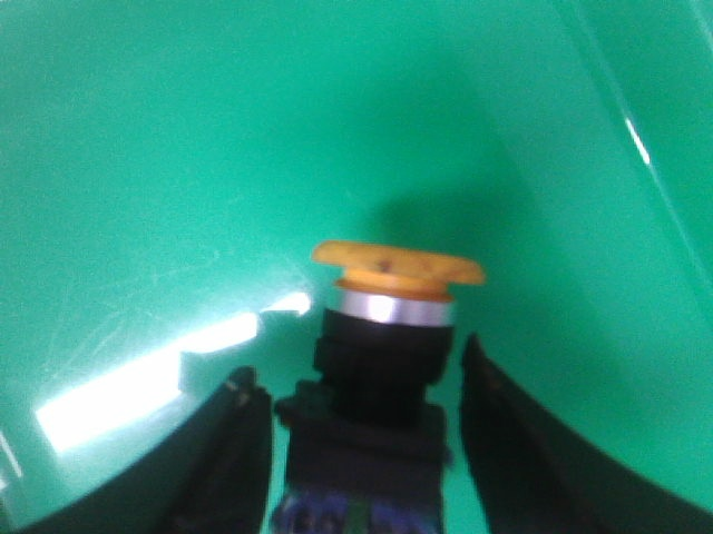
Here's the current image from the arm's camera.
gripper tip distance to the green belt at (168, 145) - 9.0 centimetres
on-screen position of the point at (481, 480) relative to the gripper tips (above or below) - below
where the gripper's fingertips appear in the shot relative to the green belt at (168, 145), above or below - below
